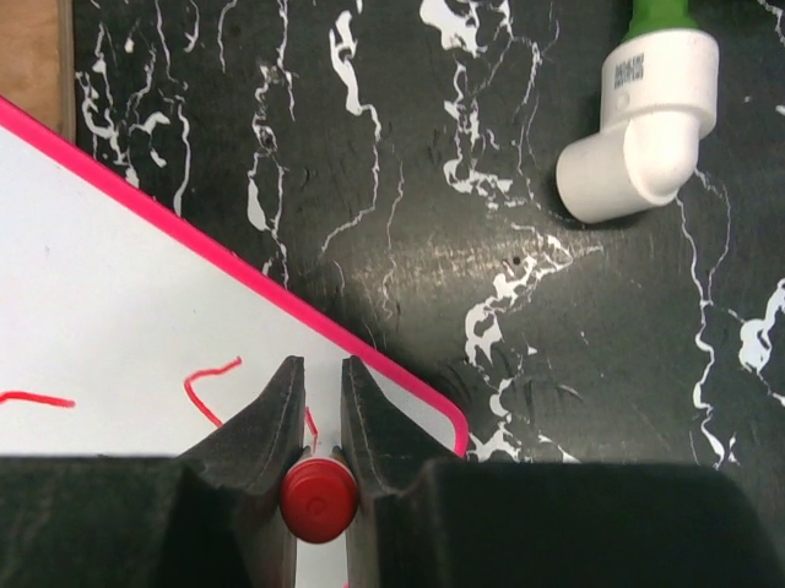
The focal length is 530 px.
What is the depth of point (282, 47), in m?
0.27
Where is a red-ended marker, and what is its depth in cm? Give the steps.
Location: (319, 486)
Edge pixels: (299, 460), (337, 536)
Size in the image = √((337 - 299)² + (536 - 460)²) = 85 px
Real size ≈ 1.4 cm
Distance from the camera = focal length × real size / size in the image = 530 × 1.4 / 85 = 8.7 cm
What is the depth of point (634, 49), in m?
0.19
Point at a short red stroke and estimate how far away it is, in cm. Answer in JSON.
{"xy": [12, 395], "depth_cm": 14.5}
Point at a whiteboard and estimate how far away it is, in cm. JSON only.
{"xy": [9, 278], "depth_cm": 13.4}
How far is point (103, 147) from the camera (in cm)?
29.4
